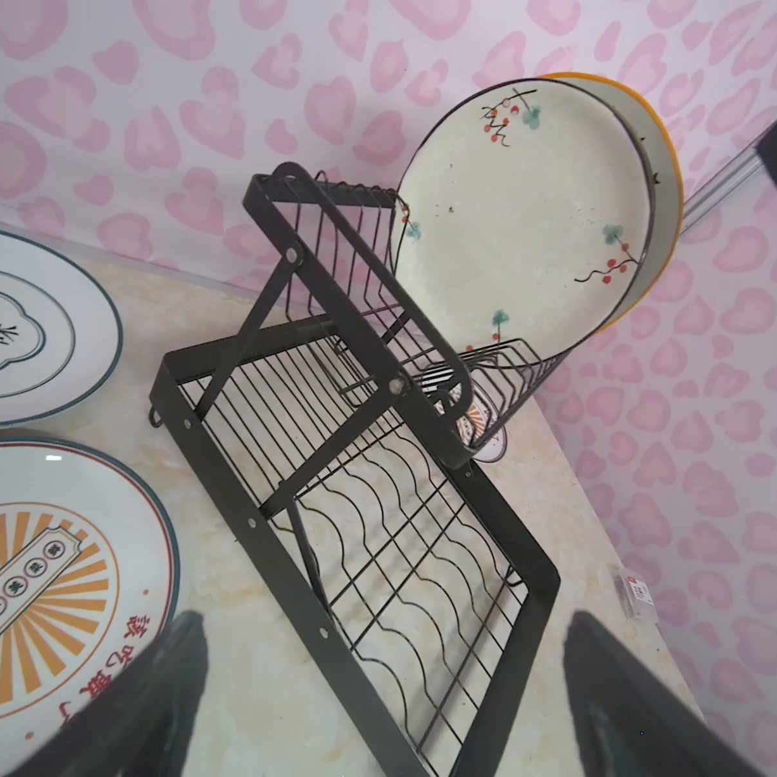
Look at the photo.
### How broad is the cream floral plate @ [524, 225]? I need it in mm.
190

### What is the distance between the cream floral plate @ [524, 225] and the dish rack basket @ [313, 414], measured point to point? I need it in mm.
297

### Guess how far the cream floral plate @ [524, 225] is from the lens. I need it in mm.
351

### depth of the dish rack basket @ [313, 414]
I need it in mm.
514

